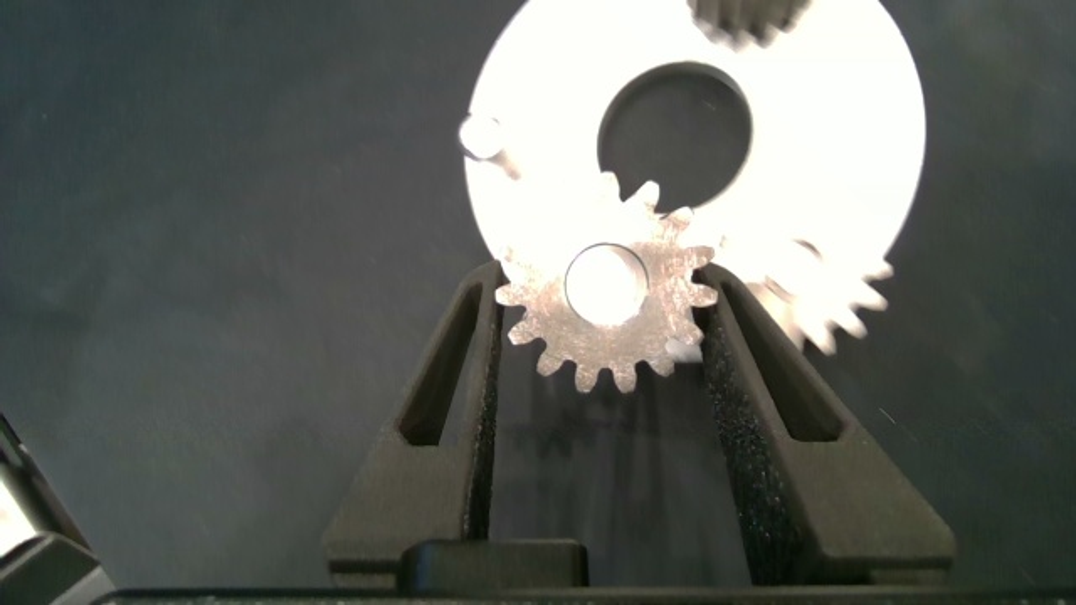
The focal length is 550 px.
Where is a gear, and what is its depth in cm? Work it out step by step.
Position in the image: (614, 257)
Opposite edges: (524, 344), (681, 246)
Apparent size = sqrt((681 - 524)^2 + (344 - 246)^2) = 185 px
True size ≈ 3.5 cm
Distance = focal length * true size / apparent size = 550 * 3.5 / 185 = 10.4 cm
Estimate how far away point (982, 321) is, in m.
0.15
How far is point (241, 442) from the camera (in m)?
0.21
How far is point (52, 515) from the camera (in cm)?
23.7
